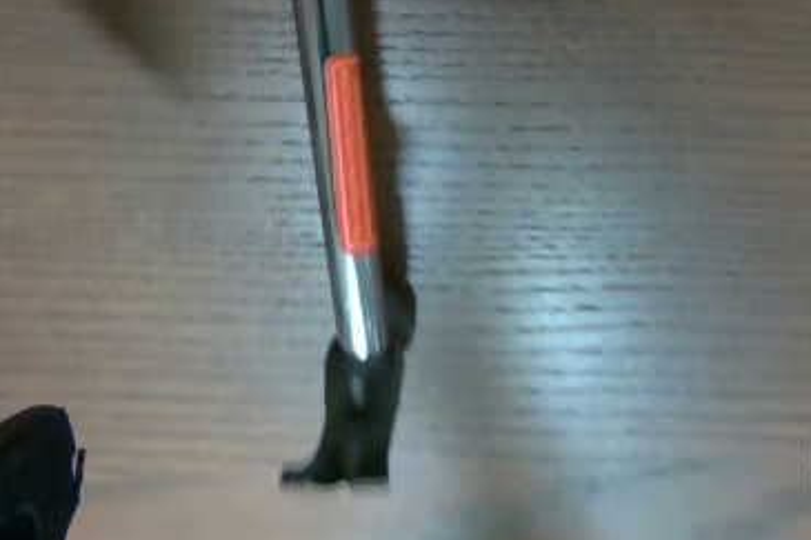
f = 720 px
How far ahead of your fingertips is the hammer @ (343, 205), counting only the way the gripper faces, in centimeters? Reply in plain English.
To be level with the hammer @ (343, 205), the gripper must still advance 3.7 cm.
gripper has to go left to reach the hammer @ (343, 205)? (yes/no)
Yes.
